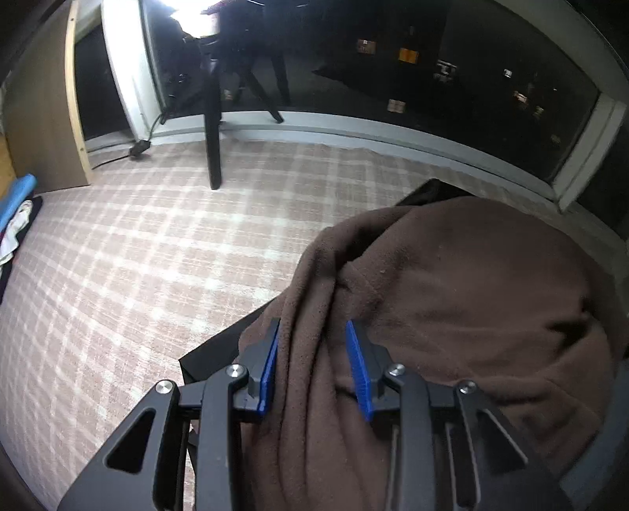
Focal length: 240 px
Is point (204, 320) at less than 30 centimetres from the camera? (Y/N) Y
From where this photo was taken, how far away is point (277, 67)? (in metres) 0.271 metres
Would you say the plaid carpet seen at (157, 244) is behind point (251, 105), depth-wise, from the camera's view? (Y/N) N
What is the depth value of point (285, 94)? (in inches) 12.3 inches
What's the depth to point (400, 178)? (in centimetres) 30.2 centimetres
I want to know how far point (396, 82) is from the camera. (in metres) 0.271 metres
